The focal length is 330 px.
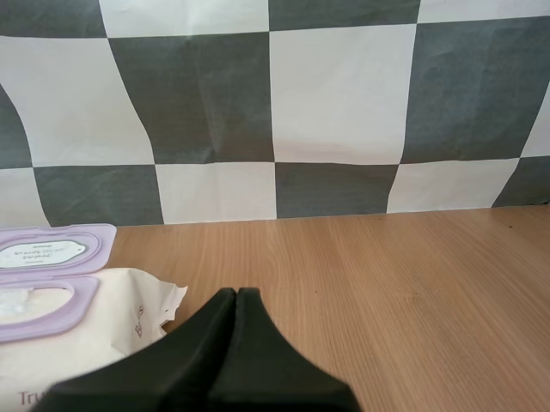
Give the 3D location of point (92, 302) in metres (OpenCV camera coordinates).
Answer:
(-0.127, 0.064, 0.227)

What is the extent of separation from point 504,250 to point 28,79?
0.578 m

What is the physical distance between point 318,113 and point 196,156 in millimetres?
161

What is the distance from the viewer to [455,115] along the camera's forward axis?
0.390 metres

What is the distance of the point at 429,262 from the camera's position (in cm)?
37.6

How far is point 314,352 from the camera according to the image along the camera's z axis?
0.273 m

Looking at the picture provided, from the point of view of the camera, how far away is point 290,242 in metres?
0.417

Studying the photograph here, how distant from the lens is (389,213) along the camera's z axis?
1.563 feet

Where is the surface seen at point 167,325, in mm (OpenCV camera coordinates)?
(-97, 103, 293)

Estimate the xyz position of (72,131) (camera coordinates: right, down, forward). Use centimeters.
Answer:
(-25.0, -9.5, 40.4)

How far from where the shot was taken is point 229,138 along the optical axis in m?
0.403

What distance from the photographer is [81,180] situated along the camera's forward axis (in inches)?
17.10

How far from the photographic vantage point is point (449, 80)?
14.67 inches

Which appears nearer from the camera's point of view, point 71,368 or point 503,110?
point 71,368

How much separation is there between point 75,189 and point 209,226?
18.3 cm

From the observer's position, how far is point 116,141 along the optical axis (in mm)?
411

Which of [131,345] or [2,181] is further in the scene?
[2,181]

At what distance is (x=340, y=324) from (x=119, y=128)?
1.095 feet

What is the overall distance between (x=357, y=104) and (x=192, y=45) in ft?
0.620

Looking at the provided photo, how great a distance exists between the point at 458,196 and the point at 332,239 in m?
0.197

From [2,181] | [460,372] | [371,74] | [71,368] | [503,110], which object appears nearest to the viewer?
[71,368]

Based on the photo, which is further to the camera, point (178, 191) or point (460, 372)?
point (178, 191)

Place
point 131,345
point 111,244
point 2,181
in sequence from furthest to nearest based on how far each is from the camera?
1. point 2,181
2. point 111,244
3. point 131,345
